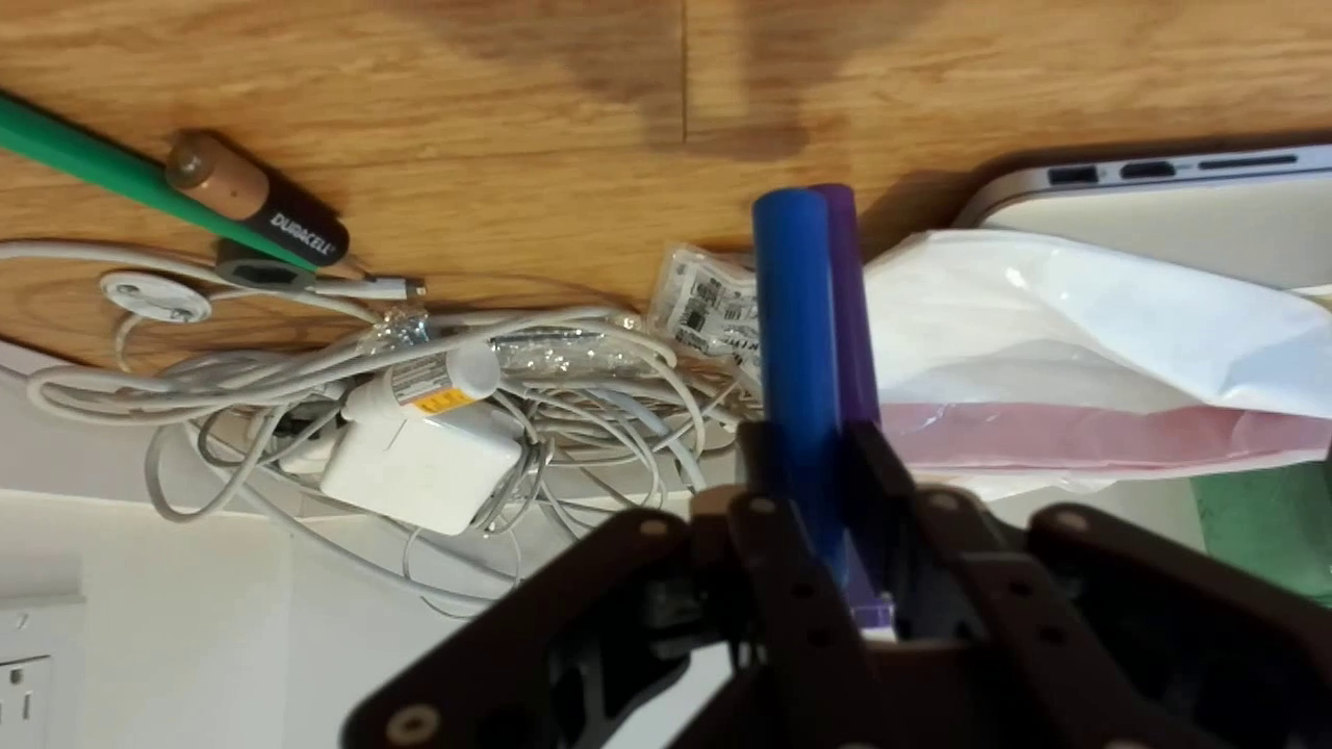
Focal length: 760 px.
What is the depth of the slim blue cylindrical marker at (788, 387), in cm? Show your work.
True span ≈ 1.6 cm
Opposite edges: (762, 389), (836, 385)
Span in pixels = √((836 - 762)² + (389 - 385)²) = 74 px
Distance from the camera = focal length × true span / span in pixels = 760 × 1.6 / 74 = 16.4 cm
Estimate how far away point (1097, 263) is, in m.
0.23
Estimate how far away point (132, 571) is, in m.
0.35
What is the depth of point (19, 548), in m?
0.30
